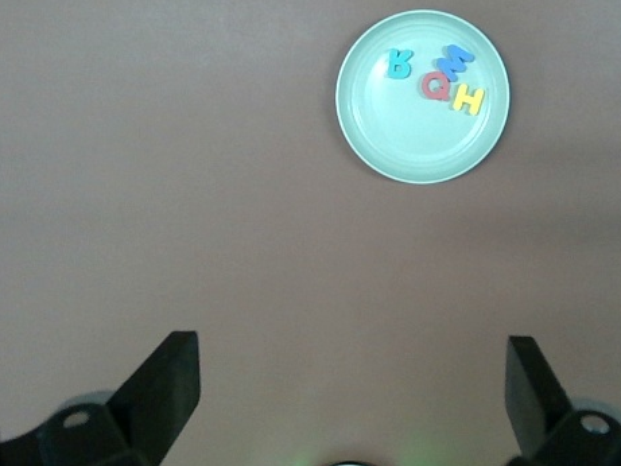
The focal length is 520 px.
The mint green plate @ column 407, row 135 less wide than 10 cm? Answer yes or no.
no
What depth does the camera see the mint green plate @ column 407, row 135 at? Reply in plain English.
The distance between the lens and the mint green plate @ column 407, row 135 is 63.1 cm.
